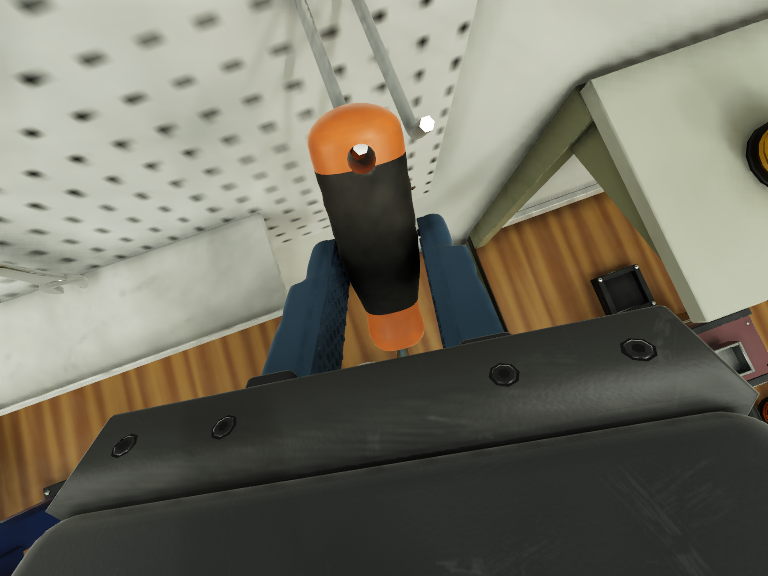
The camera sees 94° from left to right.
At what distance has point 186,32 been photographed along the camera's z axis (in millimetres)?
153

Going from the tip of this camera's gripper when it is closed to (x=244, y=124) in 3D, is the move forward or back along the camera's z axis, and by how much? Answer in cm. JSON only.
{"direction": "forward", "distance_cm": 6.6}

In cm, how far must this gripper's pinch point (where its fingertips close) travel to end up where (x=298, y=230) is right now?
27.9

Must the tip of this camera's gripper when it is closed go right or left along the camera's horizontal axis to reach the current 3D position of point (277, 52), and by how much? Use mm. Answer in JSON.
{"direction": "left", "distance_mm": 52}

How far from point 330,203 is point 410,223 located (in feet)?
0.096

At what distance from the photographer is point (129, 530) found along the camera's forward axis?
0.174ft

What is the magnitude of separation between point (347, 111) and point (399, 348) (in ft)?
0.322

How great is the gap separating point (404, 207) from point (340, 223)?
0.023 m

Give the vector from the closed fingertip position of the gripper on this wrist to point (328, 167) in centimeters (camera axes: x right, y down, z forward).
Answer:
(-1.6, -2.1, -3.9)

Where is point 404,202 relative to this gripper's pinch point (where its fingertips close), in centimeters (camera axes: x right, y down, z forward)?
(0.8, -1.3, -2.9)

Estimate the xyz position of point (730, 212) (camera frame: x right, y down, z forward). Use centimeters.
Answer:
(30.2, -6.6, 31.2)

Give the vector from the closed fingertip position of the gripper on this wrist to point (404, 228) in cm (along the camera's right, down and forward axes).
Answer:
(0.8, -0.4, -2.4)

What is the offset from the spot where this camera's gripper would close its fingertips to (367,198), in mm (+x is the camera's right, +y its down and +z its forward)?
(-4, -13, -34)

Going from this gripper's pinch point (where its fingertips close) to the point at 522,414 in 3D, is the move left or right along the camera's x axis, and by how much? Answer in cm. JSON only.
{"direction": "right", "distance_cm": 2.1}

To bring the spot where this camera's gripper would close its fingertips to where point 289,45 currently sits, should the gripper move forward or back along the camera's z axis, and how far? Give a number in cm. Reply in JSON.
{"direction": "forward", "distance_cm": 2.4}

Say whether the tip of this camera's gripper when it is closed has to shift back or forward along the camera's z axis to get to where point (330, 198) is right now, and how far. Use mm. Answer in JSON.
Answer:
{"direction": "back", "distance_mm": 32}

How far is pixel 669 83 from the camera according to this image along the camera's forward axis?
330 millimetres

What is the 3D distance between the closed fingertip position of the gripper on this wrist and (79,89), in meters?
0.154

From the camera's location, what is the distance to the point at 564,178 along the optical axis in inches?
26.65

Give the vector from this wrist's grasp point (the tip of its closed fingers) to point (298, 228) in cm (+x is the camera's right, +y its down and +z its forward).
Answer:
(-9.5, -5.0, 25.1)
